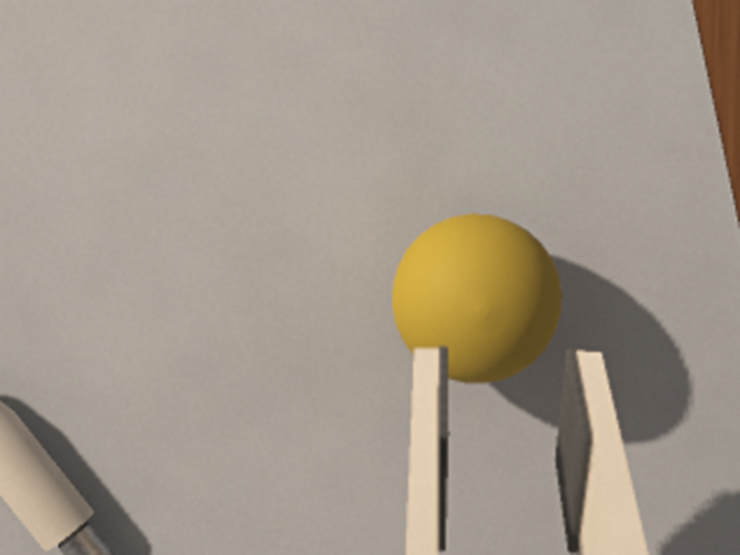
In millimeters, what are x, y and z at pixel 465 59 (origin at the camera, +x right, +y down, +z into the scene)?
(17, -39, 165)

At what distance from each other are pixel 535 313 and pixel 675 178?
0.144ft

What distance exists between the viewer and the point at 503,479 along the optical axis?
173mm

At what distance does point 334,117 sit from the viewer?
0.547ft

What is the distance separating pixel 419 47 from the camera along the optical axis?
0.17 m

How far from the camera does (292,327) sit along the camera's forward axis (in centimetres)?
17.1

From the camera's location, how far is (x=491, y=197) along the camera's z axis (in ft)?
0.55

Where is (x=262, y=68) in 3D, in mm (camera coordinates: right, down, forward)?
(-19, -37, 166)

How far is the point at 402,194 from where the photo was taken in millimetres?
168

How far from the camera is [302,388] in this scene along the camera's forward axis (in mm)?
173

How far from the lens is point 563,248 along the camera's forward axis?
0.552 ft
